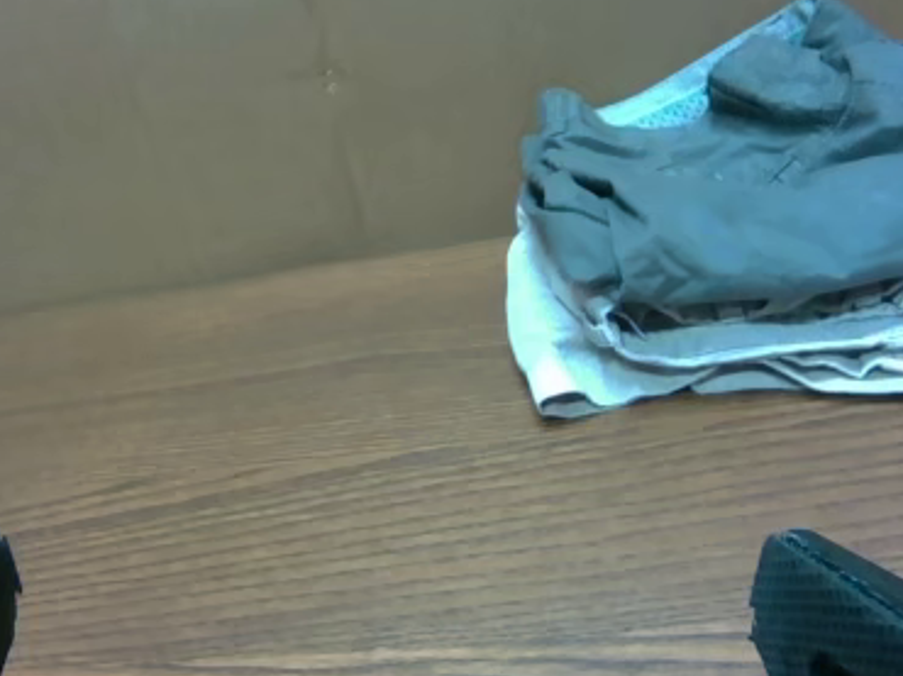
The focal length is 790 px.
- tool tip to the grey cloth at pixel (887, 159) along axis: 325 mm.
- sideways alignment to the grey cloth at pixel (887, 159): 258 mm right.
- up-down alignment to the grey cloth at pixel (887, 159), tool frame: 41 mm down.
